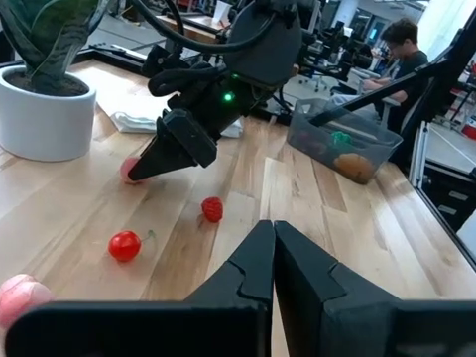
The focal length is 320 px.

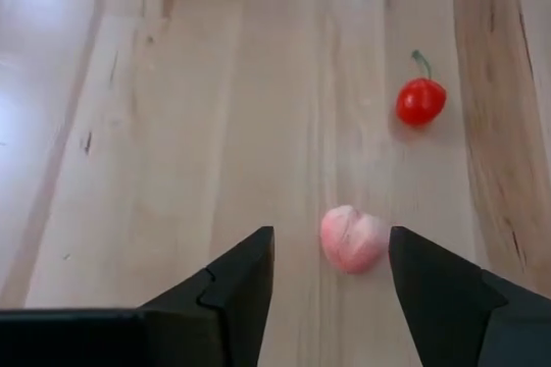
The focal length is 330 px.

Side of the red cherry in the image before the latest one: left.
